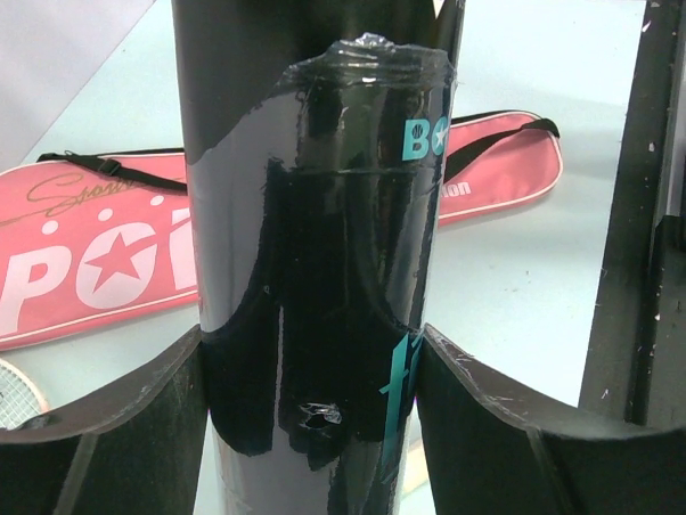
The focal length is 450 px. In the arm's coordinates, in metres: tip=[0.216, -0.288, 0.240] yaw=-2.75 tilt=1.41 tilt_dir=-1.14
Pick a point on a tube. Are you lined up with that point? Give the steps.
Tube: at (321, 223)
Spot straight below the gripper: (319, 325)
Offset right in the picture ≈ 0.015 m
Offset up in the picture ≈ -0.005 m, after correcting for the viewing angle (in raw pixels, the point is above the landing spot)
Picture right, in the arm's axes = (cos(yaw), sin(yaw)) = (cos(-2.75), sin(-2.75)) = (-0.924, -0.382)
Picture up, in the arm's axes = (-sin(yaw), cos(yaw)) = (0.382, -0.924)
Move = offset right × picture right + offset up × picture up = 0.015 × (-0.924, -0.382) + (-0.005) × (0.382, -0.924) = (-0.016, -0.001) m
Target = tip + move = (0.216, -0.288) + (-0.016, -0.001) = (0.200, -0.289) m
Length of the move = √((-0.016)² + (-0.001)²) = 0.016 m
Lined up (within 0.02 m)? 0.016 < 0.02, so yes
